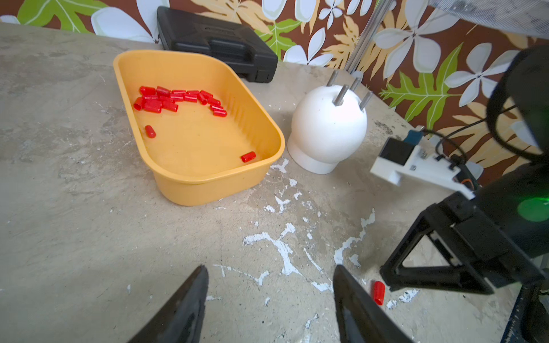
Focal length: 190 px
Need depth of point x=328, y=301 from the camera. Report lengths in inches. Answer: 8.2 in.
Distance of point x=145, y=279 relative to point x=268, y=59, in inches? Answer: 17.1 in.
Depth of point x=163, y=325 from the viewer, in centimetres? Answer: 6.1 cm.
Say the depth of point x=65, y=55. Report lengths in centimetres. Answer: 32.3 cm.
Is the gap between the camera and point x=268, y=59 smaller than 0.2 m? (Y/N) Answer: N.
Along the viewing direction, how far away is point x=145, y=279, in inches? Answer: 6.8 in.
